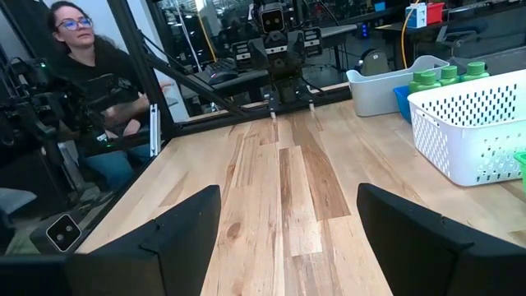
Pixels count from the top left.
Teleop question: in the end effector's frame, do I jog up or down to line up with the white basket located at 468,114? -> down
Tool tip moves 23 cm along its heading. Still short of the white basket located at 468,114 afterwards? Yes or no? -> yes
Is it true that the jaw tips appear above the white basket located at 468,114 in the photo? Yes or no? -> no
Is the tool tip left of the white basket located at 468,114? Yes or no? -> yes
